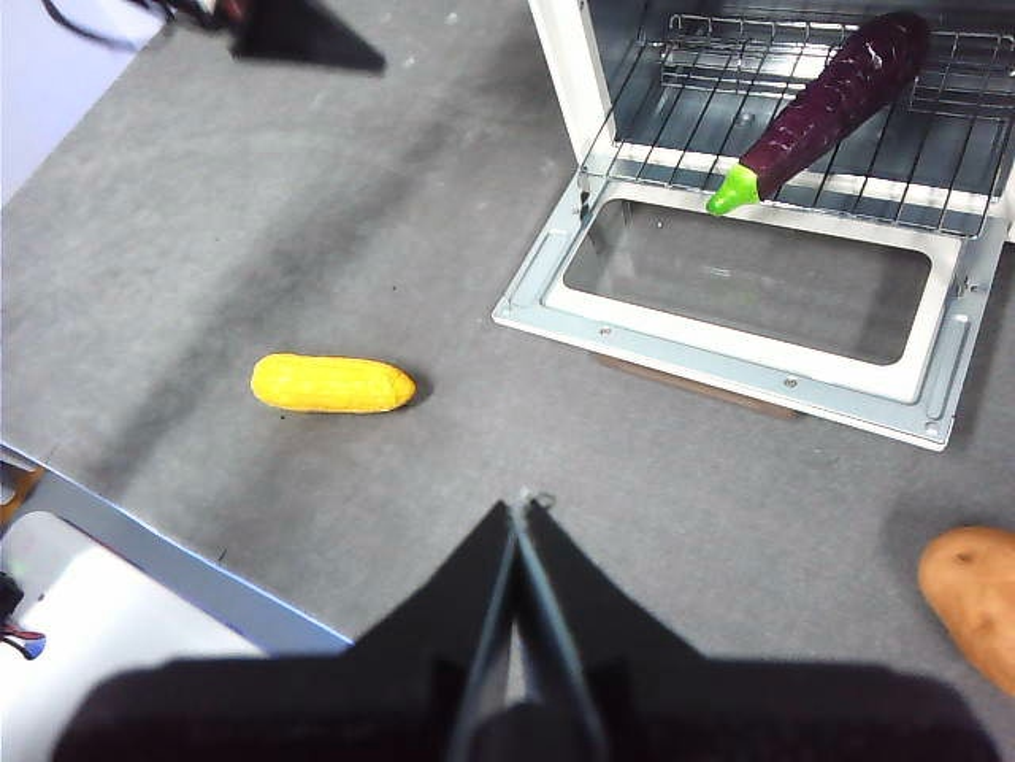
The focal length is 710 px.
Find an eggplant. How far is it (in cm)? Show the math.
Pixel: (830, 99)
Edge pixels: (796, 97), (842, 139)
Size in the image = sqrt((842 - 796)^2 + (139 - 97)^2) = 62 px
Actual size: about 3.7 cm
Depth = focal length * actual size / size in the image = 710 * 3.7 / 62 = 42.4 cm
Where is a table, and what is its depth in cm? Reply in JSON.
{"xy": [317, 207], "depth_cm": 67.6}
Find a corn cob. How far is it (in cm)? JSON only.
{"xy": [332, 383], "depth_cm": 52.2}
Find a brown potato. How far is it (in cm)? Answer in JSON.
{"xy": [976, 605], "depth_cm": 33.9}
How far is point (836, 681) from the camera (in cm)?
5.7
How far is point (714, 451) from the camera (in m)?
0.461
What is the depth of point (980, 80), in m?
0.470
